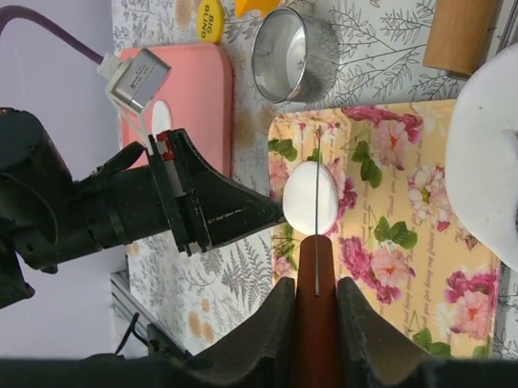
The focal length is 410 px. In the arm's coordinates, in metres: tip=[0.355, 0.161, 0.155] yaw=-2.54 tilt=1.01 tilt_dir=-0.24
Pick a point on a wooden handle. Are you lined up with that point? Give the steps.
Wooden handle: at (457, 26)
Going straight down, the gripper lands at: (480, 237)
Gap right in the picture ≈ -0.017 m
Gap up in the picture ≈ 0.113 m
Picture right, in the arm's axes = (cos(yaw), sin(yaw)) = (cos(-2.54), sin(-2.54)) = (-0.824, -0.566)
Picture up, in the arm's axes = (-sin(yaw), cos(yaw)) = (0.566, -0.824)
Move = gap right × picture right + gap up × picture up = -0.017 × (-0.824, -0.566) + 0.113 × (0.566, -0.824) = (0.078, -0.083) m
Goal = tip + move = (0.355, 0.161) + (0.078, -0.083) = (0.433, 0.078) m
Length of the move = √(0.078² + (-0.083)²) = 0.114 m
Lined up (within 0.02 m)? 0.114 ≥ 0.02, so no
